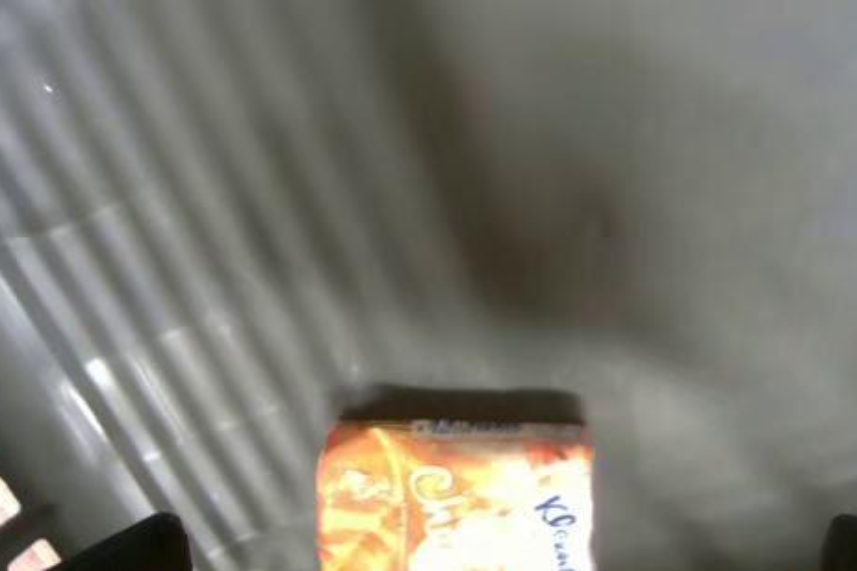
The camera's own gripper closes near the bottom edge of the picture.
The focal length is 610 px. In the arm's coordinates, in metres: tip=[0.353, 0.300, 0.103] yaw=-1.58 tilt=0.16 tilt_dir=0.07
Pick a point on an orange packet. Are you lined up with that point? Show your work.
Orange packet: at (451, 497)
Going straight down, the gripper lands at: (494, 369)
Error right in the image ≈ -0.011 m
Error up in the image ≈ -0.027 m
Image right, in the arm's axes = (cos(yaw), sin(yaw)) = (cos(-1.58), sin(-1.58)) = (-0.009, -1.000)
Image up, in the arm's axes = (-sin(yaw), cos(yaw)) = (1.000, -0.009)
Move = error right · image right + error up · image up = -0.011 · (-0.009, -1.000) + (-0.027) · (1.000, -0.009) = (-0.027, 0.011) m
Goal = tip + move = (0.353, 0.300) + (-0.027, 0.011) = (0.326, 0.311) m
Distance to move = √((-0.027)² + 0.011²) = 0.029 m
Lined up (within 0.02 m)? 0.029 ≥ 0.02, so no
